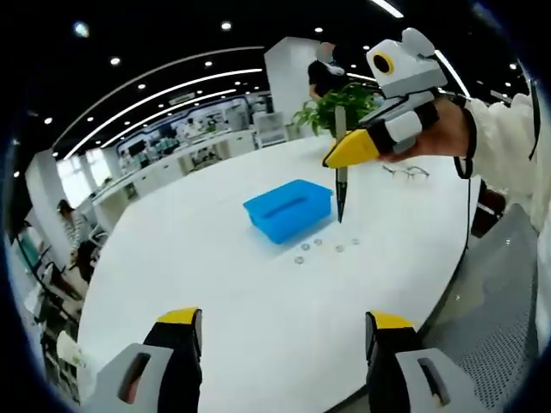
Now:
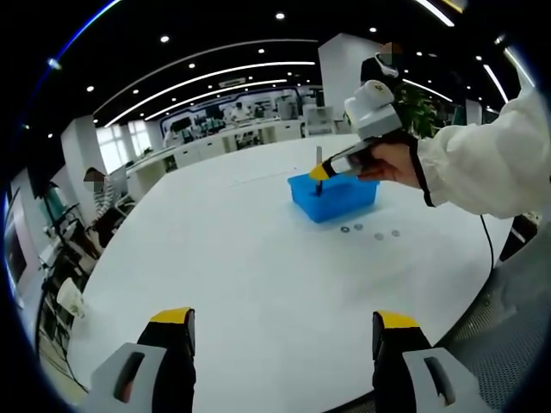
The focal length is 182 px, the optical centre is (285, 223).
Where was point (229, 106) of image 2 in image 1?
[181, 123]
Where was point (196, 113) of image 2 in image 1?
[150, 134]
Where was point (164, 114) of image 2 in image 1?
[120, 139]
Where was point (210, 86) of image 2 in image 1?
[161, 105]
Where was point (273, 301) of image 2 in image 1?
[252, 327]
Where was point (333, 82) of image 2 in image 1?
[281, 86]
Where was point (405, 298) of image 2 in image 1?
[372, 303]
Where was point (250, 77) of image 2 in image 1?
[200, 91]
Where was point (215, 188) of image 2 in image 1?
[177, 219]
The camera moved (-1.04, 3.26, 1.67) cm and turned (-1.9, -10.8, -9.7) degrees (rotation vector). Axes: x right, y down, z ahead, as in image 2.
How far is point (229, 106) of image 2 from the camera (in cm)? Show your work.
Match in image 1: (181, 123)
Lens distortion: too large to triangulate
Estimated depth ≈ 431.8 cm
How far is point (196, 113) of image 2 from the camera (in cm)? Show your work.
Match in image 1: (150, 134)
Lens distortion: too large to triangulate
Estimated depth ≈ 421.4 cm
